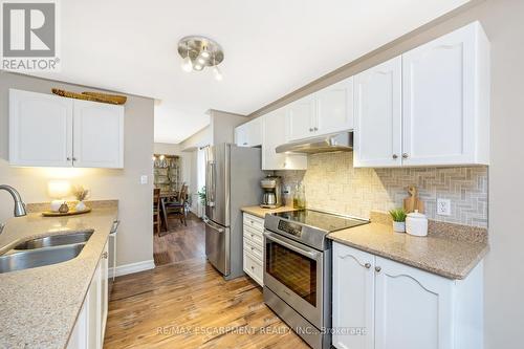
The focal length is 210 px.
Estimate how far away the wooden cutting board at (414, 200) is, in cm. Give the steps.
Edge pixels: (411, 185), (411, 212)
Real span ≈ 19.9 cm
Span in pixels = 212 - 185 = 27 px
Depth = focal length * real span / span in pixels = 210 * 19.9 / 27 = 154.8 cm
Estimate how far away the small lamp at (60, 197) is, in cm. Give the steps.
Edge pixels: (59, 180), (59, 212)
Real span ≈ 36.5 cm
Span in pixels = 212 - 180 = 32 px
Depth = focal length * real span / span in pixels = 210 * 36.5 / 32 = 239.5 cm
